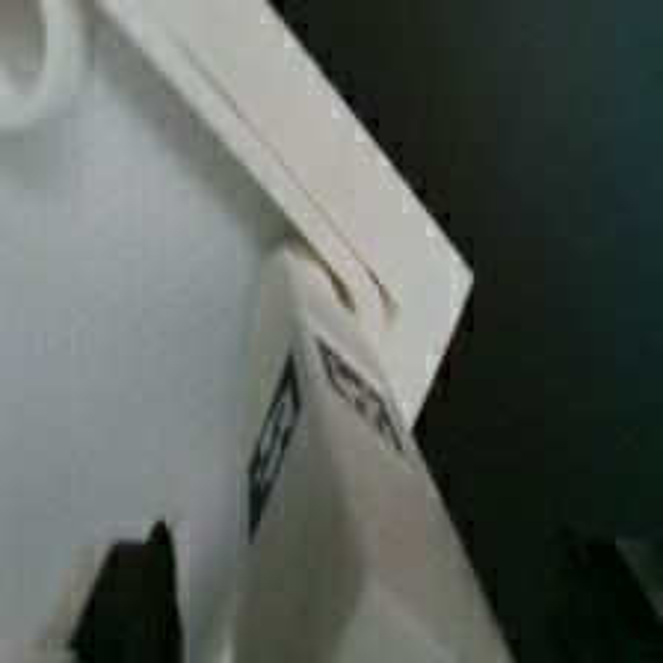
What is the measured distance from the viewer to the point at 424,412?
205 mm

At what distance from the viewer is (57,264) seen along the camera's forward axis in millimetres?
168

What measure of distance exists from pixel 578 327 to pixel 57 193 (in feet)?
0.700

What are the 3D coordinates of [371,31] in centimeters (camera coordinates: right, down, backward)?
(1.3, -6.2, -17.5)

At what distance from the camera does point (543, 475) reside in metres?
0.221

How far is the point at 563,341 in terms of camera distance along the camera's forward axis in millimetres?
211

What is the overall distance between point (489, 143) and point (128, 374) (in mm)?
151

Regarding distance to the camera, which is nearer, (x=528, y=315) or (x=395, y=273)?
(x=395, y=273)

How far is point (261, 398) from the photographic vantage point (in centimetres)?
12.2

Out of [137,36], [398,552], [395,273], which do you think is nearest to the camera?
[398,552]

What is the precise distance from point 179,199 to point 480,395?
5.31 inches

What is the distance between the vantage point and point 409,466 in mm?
96

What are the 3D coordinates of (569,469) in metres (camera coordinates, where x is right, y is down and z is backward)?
(0.111, 0.038, -0.223)

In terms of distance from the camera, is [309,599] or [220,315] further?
[220,315]

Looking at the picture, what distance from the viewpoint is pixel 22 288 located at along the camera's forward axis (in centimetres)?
16.8

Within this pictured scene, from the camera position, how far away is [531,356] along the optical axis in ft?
0.687

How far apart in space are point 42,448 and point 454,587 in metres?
0.168

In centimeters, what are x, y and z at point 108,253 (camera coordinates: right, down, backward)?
(-8.3, -1.5, -17.1)

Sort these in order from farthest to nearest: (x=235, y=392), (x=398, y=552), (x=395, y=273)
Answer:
(x=235, y=392), (x=395, y=273), (x=398, y=552)

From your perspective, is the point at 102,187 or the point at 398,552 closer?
the point at 398,552

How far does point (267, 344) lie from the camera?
13.5cm

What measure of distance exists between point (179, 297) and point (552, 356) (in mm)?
161

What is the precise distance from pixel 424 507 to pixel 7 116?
0.133 metres
